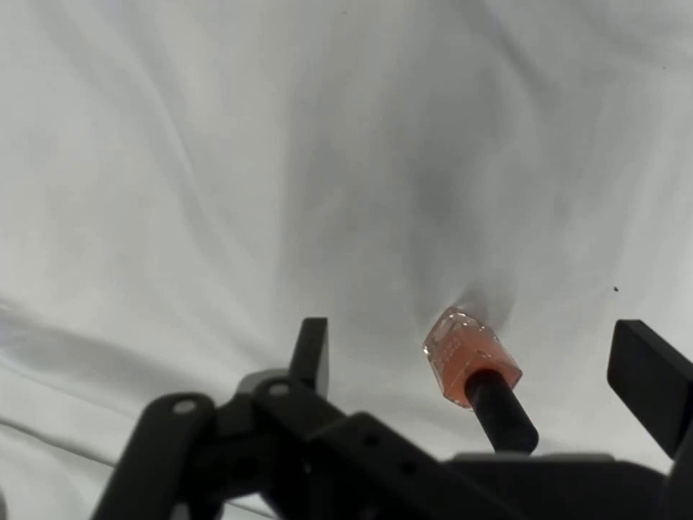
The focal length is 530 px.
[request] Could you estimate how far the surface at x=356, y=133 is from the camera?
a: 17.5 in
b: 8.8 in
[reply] b
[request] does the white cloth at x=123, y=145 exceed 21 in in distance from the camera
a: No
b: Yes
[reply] a
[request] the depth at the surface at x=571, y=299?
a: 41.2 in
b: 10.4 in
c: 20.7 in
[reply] b
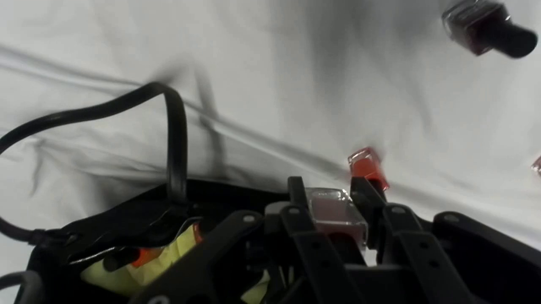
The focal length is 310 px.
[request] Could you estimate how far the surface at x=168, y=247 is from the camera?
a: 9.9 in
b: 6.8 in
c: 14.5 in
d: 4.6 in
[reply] c
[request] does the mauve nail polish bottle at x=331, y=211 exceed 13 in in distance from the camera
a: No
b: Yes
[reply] a
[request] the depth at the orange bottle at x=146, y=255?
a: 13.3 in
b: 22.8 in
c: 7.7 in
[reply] a
